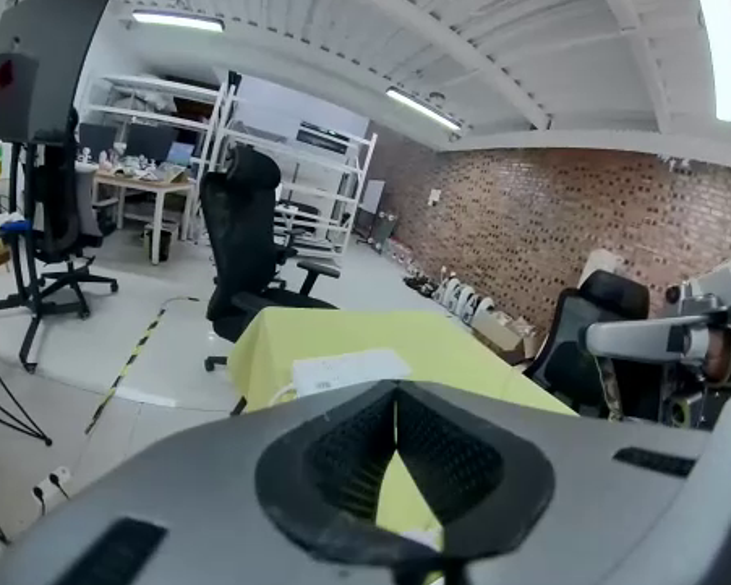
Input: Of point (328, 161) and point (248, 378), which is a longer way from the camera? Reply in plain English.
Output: Point (328, 161), it's more distant.
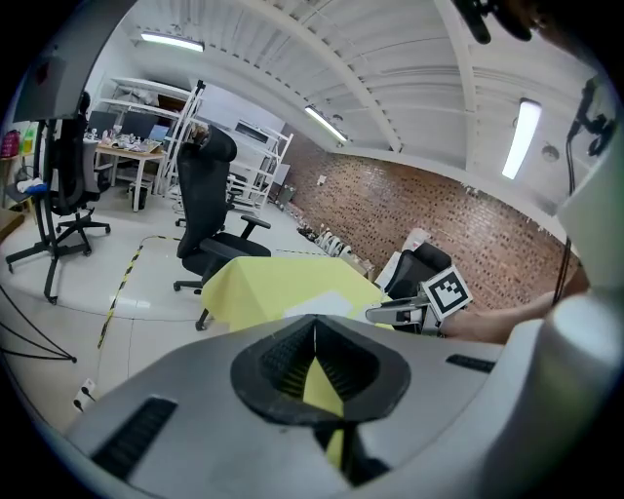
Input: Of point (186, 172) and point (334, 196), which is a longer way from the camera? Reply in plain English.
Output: Point (334, 196), it's more distant.
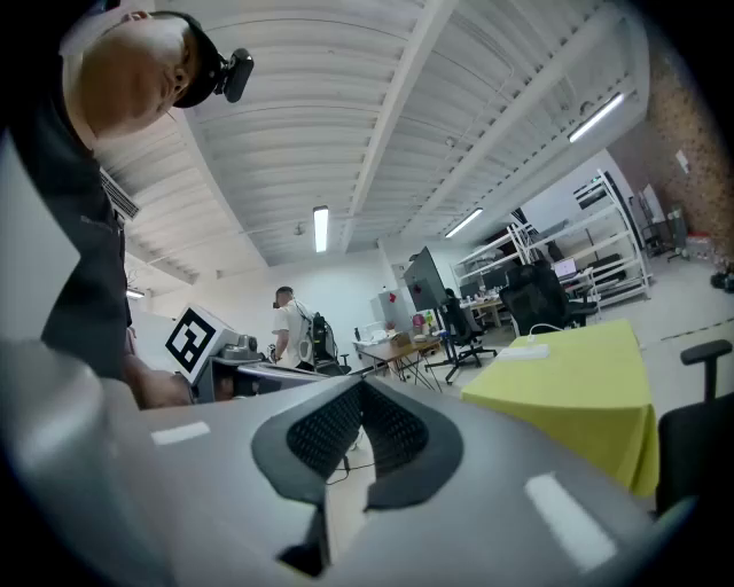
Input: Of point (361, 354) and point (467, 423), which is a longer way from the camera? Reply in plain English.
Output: Point (361, 354), it's more distant.
